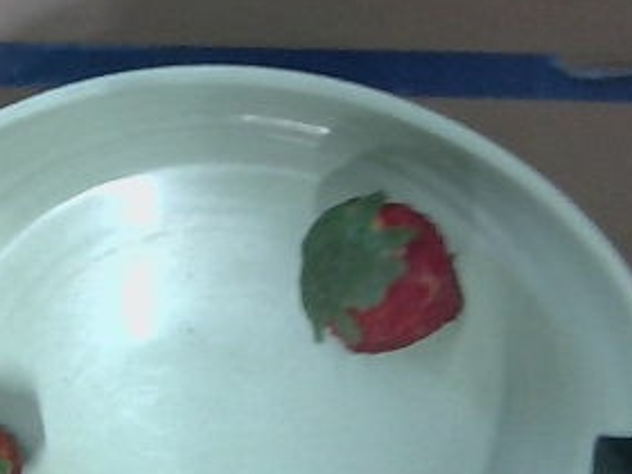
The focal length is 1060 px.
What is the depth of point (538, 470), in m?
0.24
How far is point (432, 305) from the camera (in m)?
0.20
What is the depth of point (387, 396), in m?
0.24
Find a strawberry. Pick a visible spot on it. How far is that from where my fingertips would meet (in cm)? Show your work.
Where the fingertips would meet: at (268, 461), depth ≈ 15.9 cm
Strawberry: at (380, 276), depth ≈ 20.3 cm
Forward = object depth - fingertip depth = 20.3 - 15.9 = 4.4 cm
Right of the fingertips ≈ 2.5 cm
Down from the fingertips ≈ -2.5 cm
Total distance = √(forward² + right² + down²) = √(4.4² + 2.5² + (-2.5)²) = 5.6 cm
